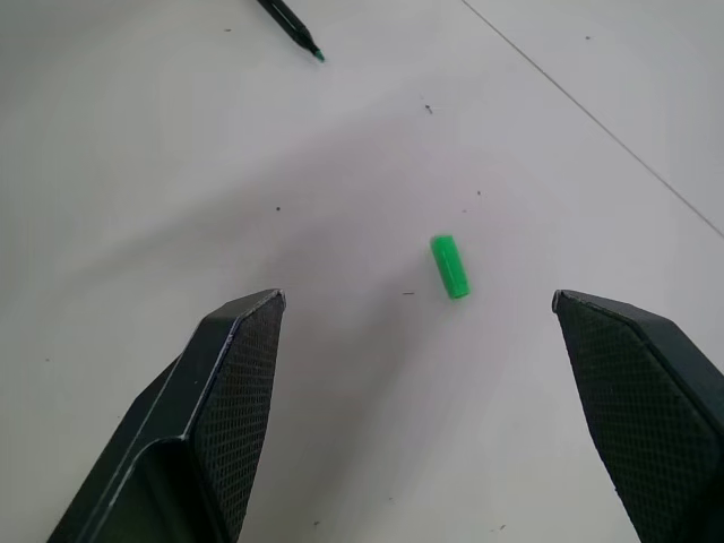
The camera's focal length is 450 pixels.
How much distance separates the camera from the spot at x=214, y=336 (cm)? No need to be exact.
7 centimeters
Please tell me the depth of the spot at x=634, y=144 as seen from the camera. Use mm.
277 millimeters
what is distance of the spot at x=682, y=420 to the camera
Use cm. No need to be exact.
6 centimeters
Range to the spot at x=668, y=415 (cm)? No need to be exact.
6 centimeters
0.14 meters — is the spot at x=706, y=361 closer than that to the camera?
yes
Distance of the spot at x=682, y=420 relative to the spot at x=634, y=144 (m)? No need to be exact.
0.27 meters
